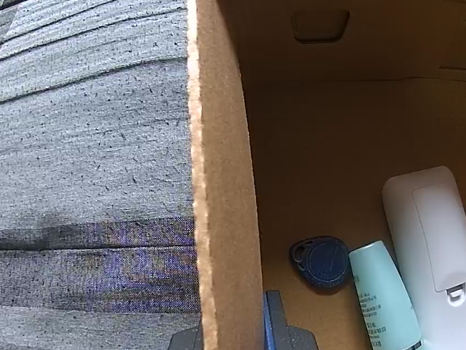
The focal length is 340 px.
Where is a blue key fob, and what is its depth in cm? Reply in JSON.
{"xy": [321, 262], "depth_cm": 17.4}
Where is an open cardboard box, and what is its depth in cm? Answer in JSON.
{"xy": [223, 174], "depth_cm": 9.0}
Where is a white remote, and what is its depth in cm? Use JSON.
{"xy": [440, 274], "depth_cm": 15.0}
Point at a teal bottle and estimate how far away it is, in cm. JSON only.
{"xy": [384, 314], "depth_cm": 15.0}
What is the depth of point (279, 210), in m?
0.183
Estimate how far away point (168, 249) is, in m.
0.188
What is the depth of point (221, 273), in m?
0.078
